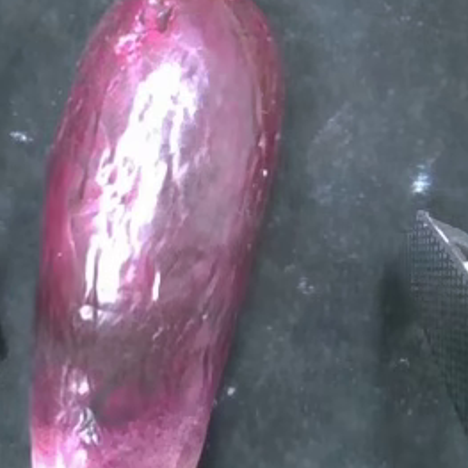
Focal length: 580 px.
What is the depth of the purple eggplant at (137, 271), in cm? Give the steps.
True span ≈ 4.1 cm
Opposite edges: (41, 250), (243, 294)
Span in pixels = sqrt((243 - 41)^2 + (294 - 250)^2) = 207 px
Depth = focal length * true span / span in pixels = 580 * 4.1 / 207 = 11.5 cm
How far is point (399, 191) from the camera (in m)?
0.142
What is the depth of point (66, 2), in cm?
13.6
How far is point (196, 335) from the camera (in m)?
0.113
